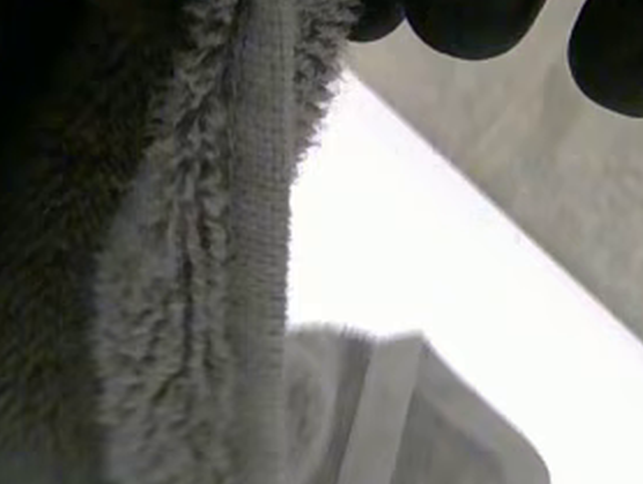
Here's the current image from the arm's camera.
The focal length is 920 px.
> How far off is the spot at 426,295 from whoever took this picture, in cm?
58.7cm
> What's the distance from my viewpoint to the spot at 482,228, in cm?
70.8cm
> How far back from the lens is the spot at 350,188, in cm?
64.2cm
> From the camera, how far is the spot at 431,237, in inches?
25.6in
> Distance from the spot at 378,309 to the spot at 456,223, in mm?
170mm
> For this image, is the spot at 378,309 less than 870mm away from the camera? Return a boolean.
True
